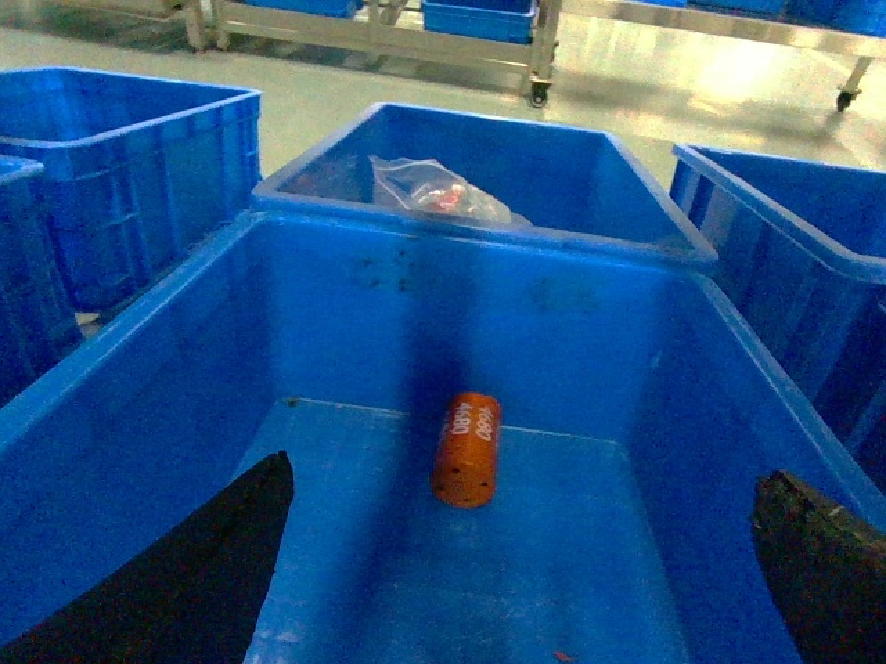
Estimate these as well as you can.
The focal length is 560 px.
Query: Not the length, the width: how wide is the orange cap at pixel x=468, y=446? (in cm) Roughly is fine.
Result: 4 centimeters.
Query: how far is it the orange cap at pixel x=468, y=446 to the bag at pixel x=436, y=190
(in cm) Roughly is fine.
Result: 35 centimeters.
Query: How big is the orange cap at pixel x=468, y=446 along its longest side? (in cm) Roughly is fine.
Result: 9 centimeters.
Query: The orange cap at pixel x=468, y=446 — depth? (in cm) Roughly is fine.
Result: 40 centimeters.
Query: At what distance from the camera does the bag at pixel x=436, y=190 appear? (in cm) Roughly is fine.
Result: 63 centimeters.
